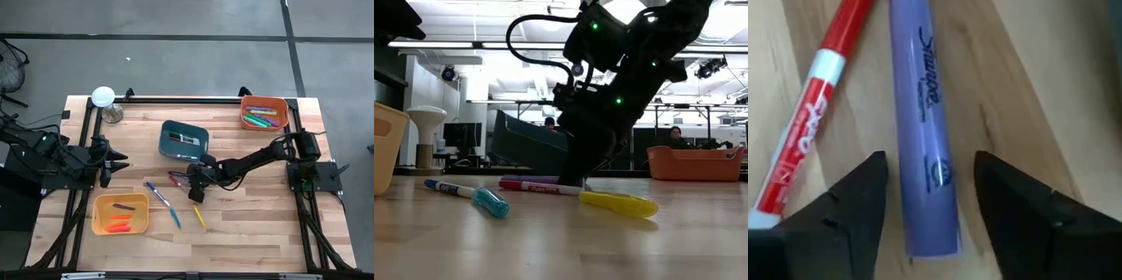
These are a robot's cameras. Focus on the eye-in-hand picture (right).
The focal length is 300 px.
Input: Depth to the purple marker at [922, 103], please.
(a) 43 centimeters
(b) 20 centimeters
(c) 9 centimeters
(d) 4 centimeters
Output: c
Input: Where is the red marker at [811, 121] left-right relative to the gripper fingers, and how far?
(a) right: 4 centimeters
(b) left: 4 centimeters
Output: b
Input: In the camera's picture, would you move the gripper up or down to point at the red marker at [811, 121]?
(a) up
(b) down
Output: a
